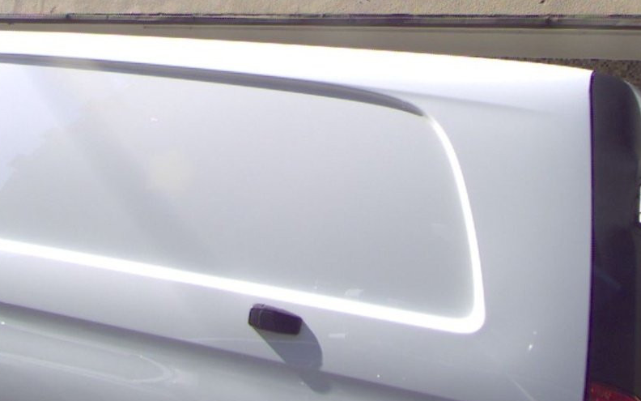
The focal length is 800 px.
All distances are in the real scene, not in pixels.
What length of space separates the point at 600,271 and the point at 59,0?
10185mm

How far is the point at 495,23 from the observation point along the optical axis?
21.7ft

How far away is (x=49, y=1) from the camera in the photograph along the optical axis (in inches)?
416

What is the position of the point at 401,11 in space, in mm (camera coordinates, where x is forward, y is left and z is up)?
(8250, -811, 1867)

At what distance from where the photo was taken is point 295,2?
348 inches

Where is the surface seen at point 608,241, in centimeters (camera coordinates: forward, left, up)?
(151, -52, -7)

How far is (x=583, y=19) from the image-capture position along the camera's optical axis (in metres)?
6.38

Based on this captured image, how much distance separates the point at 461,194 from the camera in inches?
66.5

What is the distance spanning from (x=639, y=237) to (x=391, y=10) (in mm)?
7043

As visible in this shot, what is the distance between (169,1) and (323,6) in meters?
2.13

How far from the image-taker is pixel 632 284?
1523mm

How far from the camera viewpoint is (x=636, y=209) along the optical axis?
5.04ft

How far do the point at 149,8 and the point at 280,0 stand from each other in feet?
6.18

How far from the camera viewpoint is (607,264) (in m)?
1.54

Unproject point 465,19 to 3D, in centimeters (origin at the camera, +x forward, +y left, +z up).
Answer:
(678, -120, 146)

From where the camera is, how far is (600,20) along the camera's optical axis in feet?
20.6

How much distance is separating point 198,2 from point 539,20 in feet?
14.7

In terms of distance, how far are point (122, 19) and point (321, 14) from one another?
2.15 meters

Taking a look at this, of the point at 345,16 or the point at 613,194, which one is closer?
the point at 613,194
